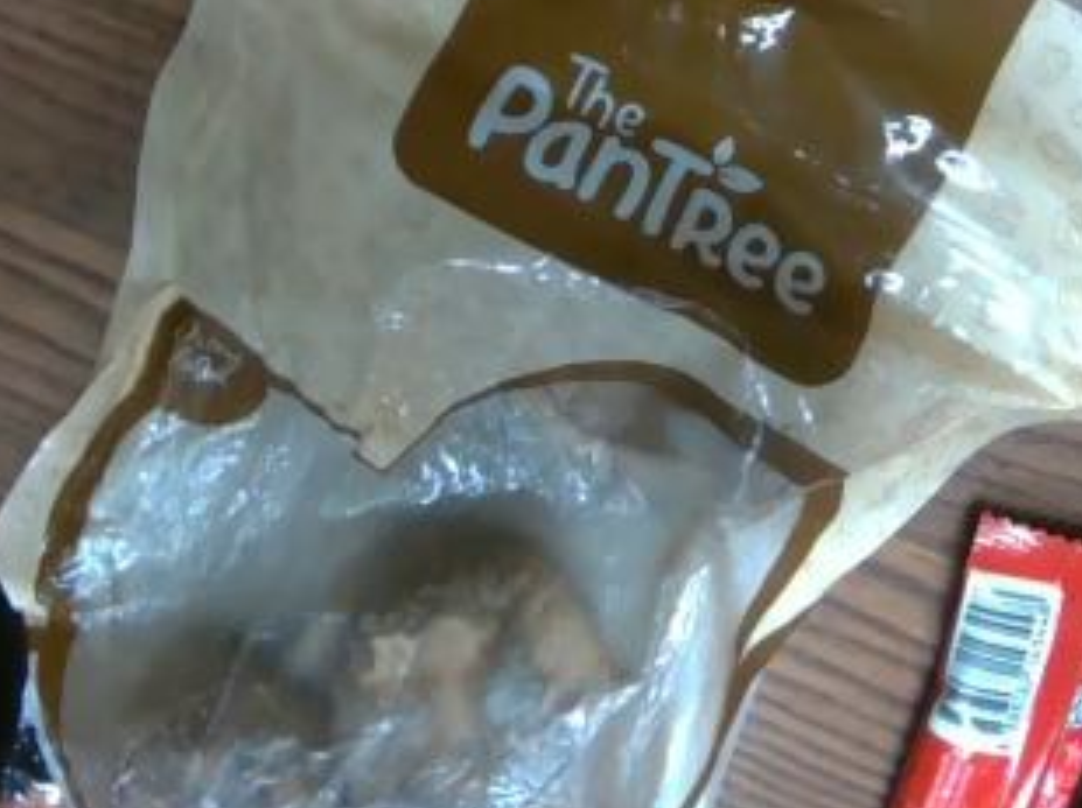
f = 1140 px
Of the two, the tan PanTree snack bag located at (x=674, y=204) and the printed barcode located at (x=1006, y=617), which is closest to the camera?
tan PanTree snack bag
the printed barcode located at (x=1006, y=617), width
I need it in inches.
0.6
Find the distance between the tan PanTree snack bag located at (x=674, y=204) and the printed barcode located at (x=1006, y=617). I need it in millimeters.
96
